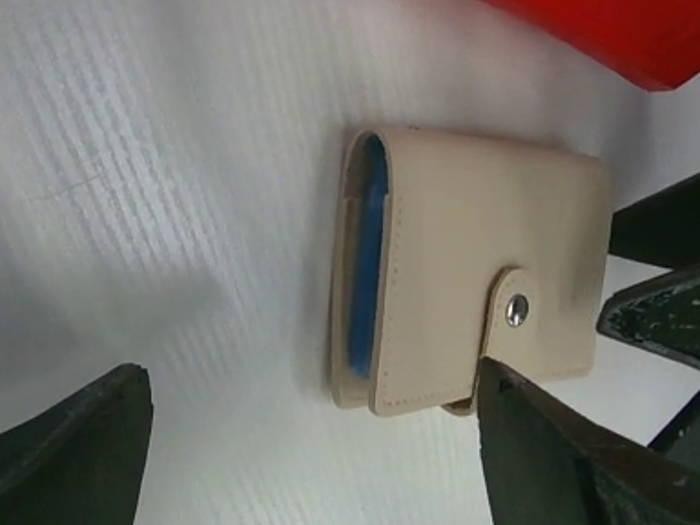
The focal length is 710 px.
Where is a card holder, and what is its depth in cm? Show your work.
Pixel: (482, 259)
Opposite edges: (454, 411), (481, 139)
Size in pixels = √((481 − 454)² + (411 − 139)²) = 273 px
Actual size ≈ 8.0 cm
Depth = focal length × actual size ÷ size in pixels = 710 × 8.0 ÷ 273 = 20.8 cm
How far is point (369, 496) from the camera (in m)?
0.221
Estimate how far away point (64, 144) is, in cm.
14.5
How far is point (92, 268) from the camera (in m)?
0.153
